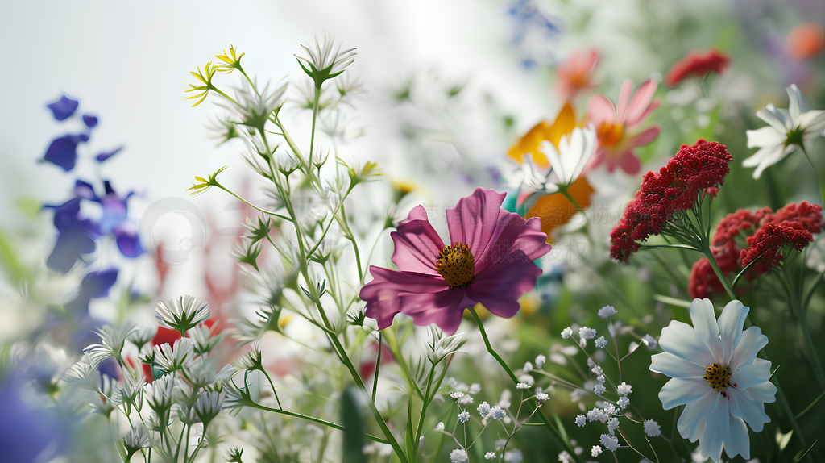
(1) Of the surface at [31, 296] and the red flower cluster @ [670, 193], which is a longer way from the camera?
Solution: surface at [31, 296]
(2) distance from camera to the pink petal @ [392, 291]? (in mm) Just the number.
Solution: 186
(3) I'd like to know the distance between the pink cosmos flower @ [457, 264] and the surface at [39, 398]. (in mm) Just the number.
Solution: 196
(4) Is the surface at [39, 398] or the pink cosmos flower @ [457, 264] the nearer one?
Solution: pink cosmos flower @ [457, 264]
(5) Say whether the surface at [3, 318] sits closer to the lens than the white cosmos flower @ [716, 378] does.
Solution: No
